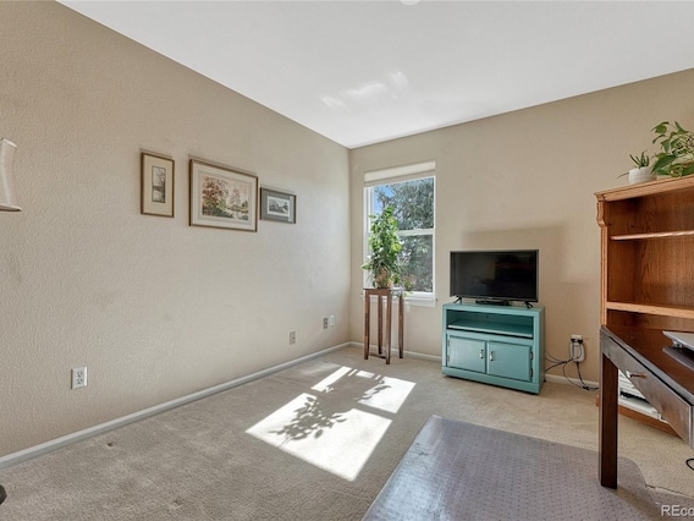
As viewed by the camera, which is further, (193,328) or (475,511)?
(193,328)

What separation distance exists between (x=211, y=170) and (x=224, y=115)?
514 millimetres

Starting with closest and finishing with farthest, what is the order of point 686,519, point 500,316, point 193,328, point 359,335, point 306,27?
point 686,519 < point 306,27 < point 193,328 < point 500,316 < point 359,335

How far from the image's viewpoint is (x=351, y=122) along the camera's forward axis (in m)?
3.53

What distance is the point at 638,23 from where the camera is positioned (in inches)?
80.2

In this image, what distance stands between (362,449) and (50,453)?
176 centimetres

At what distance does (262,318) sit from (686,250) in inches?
132

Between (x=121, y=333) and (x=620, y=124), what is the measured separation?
13.7 ft

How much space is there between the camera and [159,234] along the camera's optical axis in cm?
241

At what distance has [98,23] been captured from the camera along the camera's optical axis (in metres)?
2.09

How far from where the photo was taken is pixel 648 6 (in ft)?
6.25

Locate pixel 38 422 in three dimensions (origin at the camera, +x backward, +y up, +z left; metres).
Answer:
(-1.86, -0.91, 1.73)

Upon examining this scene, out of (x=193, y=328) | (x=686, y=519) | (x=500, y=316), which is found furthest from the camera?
(x=500, y=316)

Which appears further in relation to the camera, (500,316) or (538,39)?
(500,316)

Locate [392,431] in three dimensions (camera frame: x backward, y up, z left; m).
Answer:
(-2.14, -1.11, -0.30)

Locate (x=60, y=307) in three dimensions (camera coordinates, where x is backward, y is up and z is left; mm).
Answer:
(-1942, -276, 1680)

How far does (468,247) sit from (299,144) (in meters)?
2.14

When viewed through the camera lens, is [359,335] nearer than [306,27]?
No

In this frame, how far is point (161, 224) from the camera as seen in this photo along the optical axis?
243cm

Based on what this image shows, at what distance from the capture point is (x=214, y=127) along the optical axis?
2.76m

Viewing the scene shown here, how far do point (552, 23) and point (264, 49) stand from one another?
1.89m

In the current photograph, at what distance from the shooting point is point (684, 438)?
0.72 m

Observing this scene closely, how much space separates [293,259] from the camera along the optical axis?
3.53m
